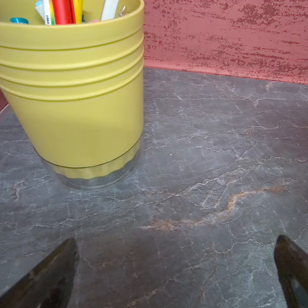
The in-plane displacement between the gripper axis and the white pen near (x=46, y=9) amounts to 101 millimeters left and 101 millimeters up.
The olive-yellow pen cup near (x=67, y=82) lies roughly 108 millimeters from the fingertips.
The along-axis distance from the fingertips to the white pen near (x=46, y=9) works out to 123 millimeters.
